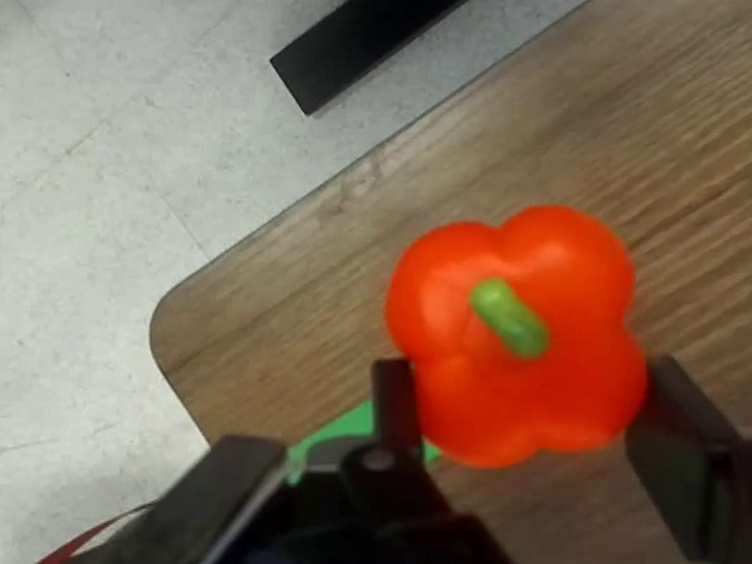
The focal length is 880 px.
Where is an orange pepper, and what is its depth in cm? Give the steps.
Pixel: (533, 375)
Endpoints: (496, 225), (538, 453)
Size in the image = √((538 - 496)² + (453 - 225)²) = 232 px
Real size ≈ 4.1 cm
Distance from the camera = focal length × real size / size in the image = 880 × 4.1 / 232 = 15.6 cm
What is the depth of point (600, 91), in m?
0.232
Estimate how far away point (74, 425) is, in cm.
99.0
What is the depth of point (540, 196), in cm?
23.6
